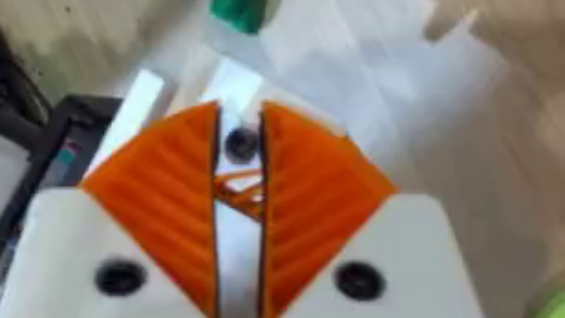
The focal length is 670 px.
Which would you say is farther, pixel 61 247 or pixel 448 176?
pixel 448 176

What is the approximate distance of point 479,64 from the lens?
1.167ft

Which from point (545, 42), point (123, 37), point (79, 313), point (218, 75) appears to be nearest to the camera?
point (79, 313)

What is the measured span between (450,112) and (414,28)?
1.91 inches

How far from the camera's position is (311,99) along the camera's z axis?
37.6cm

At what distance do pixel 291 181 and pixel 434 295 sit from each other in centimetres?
4.0

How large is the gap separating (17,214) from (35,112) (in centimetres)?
20.0

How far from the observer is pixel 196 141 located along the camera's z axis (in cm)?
15.1

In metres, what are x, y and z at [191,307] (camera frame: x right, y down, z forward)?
(-0.015, 0.023, 0.107)

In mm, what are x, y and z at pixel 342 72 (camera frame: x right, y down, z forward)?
(33, -48, 370)

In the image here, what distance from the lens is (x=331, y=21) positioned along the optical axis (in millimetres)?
368

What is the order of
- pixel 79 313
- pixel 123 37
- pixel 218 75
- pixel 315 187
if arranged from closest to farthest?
pixel 79 313
pixel 315 187
pixel 218 75
pixel 123 37

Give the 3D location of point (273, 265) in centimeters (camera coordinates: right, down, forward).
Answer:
(-0.2, 1.9, 12.2)

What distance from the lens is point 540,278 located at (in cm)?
36.5

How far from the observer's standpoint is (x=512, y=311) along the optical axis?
1.215ft

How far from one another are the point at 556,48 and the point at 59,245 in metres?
0.298

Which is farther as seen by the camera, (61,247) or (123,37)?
(123,37)

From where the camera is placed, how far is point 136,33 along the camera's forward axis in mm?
394

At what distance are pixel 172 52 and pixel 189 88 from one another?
19.0cm

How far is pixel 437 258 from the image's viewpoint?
0.398 ft

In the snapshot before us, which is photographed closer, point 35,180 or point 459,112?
point 35,180

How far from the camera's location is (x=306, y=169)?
145 mm

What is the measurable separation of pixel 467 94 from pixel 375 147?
5.5 centimetres
